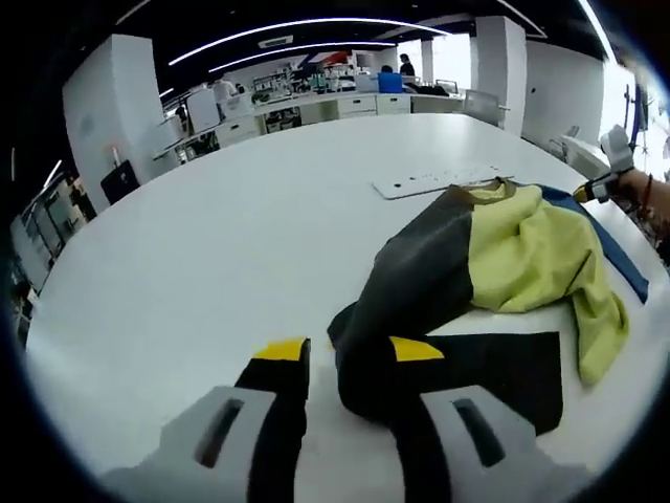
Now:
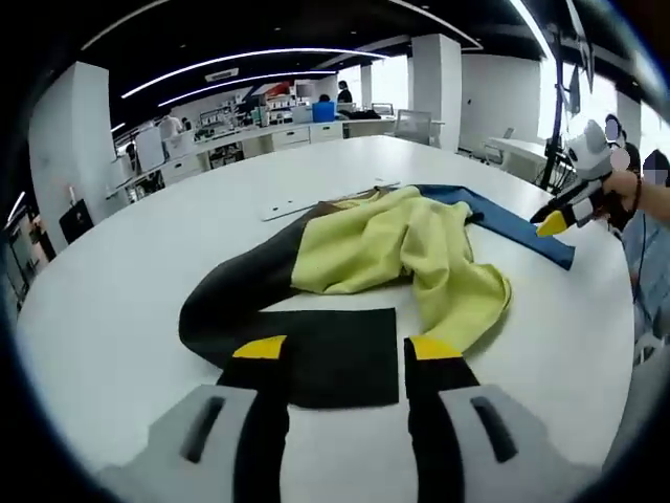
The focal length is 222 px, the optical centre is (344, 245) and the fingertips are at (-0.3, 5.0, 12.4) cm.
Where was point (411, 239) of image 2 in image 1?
[590, 264]
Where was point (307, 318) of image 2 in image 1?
[493, 343]
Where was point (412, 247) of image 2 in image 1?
[589, 273]
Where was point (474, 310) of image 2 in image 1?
[606, 340]
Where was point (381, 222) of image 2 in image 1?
[537, 230]
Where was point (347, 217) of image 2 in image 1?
[502, 217]
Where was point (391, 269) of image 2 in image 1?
[557, 289]
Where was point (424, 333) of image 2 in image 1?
[580, 362]
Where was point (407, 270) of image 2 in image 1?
[569, 291]
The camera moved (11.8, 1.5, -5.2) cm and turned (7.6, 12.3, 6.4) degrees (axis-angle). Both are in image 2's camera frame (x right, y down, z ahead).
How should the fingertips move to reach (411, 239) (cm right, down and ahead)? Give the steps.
Same point in image 1: (590, 264)
Lens distortion: too large to triangulate
Estimated depth: about 17.7 cm
Right of the camera: about 5.5 cm
Down from the camera: about -0.5 cm
Offset = (right, down, depth) - fingertips = (5.5, -0.5, 17.7) - (-0.3, 5.0, 12.4) = (5.8, -5.5, 5.3) cm
Between the fingers? no
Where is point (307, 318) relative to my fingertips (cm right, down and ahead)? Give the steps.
Same point in image 1: (493, 343)
Lens distortion: too large to triangulate
Estimated depth: about 18.3 cm
Right of the camera: about -3.3 cm
Down from the camera: about 6.2 cm
Offset = (right, down, depth) - fingertips = (-3.3, 6.2, 18.3) - (-0.3, 5.0, 12.4) = (-3.0, 1.2, 5.9) cm
Between the fingers? no
